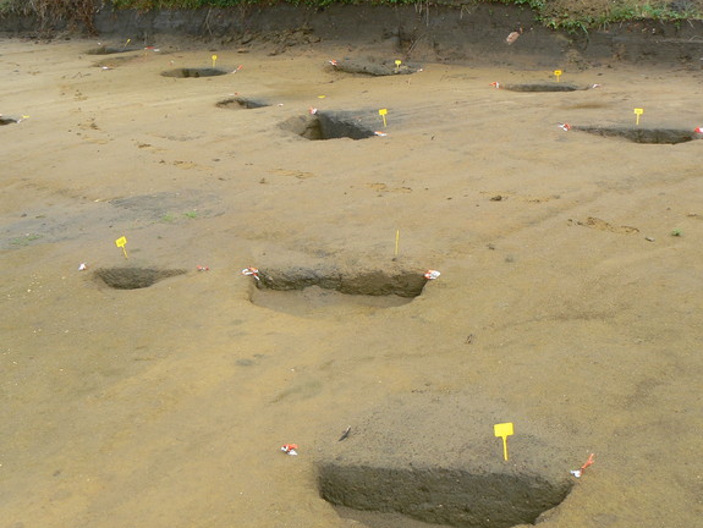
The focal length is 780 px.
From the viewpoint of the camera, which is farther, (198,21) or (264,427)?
(198,21)

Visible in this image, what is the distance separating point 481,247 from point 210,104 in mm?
5428

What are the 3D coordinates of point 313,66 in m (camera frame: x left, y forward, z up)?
(0.56, 11.45, 2.90)

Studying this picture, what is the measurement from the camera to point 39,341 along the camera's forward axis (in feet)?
13.0

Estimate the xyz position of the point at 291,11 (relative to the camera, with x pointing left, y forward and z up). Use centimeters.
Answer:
(101, 1308, 425)

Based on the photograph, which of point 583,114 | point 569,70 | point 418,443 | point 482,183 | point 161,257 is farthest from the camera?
point 569,70

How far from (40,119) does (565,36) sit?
22.3 feet

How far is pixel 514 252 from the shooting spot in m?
4.54

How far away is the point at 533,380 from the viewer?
129 inches

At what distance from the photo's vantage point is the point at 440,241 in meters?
4.72

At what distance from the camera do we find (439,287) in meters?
4.18

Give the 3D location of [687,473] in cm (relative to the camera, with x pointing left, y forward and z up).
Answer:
(-115, 267, -72)

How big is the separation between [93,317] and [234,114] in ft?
15.7

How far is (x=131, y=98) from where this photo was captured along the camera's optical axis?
9.81 meters

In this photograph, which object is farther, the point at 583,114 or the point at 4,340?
the point at 583,114

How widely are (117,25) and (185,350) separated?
44.2 feet

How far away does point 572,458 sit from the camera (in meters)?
2.78

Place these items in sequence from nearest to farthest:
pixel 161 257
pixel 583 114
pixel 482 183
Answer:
pixel 161 257 < pixel 482 183 < pixel 583 114

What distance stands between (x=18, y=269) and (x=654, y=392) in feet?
12.4

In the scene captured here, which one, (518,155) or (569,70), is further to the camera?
(569,70)

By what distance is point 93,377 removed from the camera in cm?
359

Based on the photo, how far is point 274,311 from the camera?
4.22 meters

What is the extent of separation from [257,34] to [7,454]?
11.3 m
